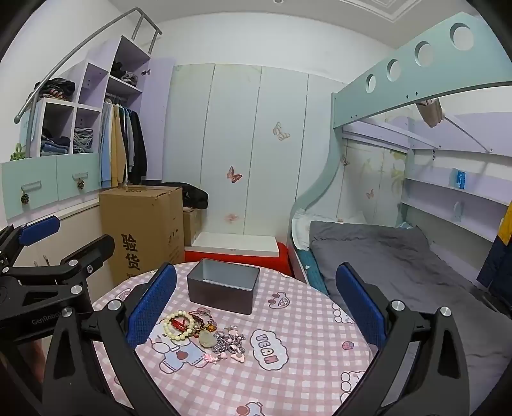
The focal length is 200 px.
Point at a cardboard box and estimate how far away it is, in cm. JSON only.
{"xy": [191, 218], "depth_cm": 132.0}
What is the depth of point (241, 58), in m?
1.319
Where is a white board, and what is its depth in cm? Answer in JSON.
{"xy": [235, 84], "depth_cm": 137.1}
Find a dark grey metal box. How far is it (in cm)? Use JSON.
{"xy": [226, 286], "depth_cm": 36.1}
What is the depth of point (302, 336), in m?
0.312
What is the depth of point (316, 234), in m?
1.320
